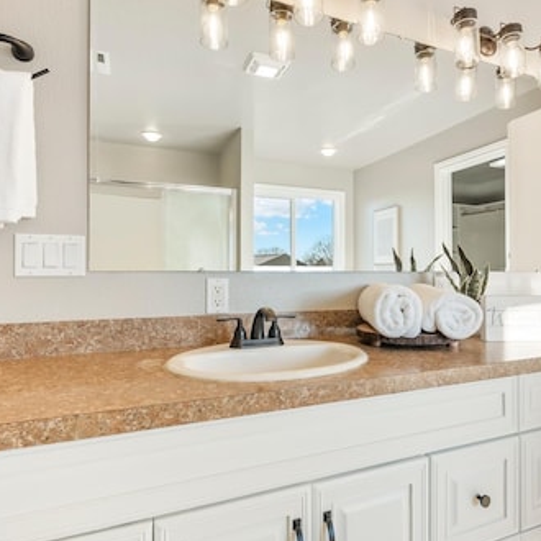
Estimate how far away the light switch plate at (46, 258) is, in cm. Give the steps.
Opposite edges: (14, 255), (86, 255)
True size: about 19.9 cm
Size in pixels = 86 - 14 = 72 px
Focal length: about 450 px
Distance = focal length * true size / size in pixels = 450 * 19.9 / 72 = 124.4 cm
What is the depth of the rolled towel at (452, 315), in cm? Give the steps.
Opposite edges: (414, 290), (483, 310)
True size: about 22.9 cm
Size in pixels = sqrt((483 - 414)^2 + (310 - 290)^2) = 72 px
Distance = focal length * true size / size in pixels = 450 * 22.9 / 72 = 143.1 cm
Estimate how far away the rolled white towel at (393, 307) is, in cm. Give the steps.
Opposite edges: (357, 310), (423, 310)
True size: about 20.4 cm
Size in pixels = 423 - 357 = 66 px
Distance = focal length * true size / size in pixels = 450 * 20.4 / 66 = 139.1 cm
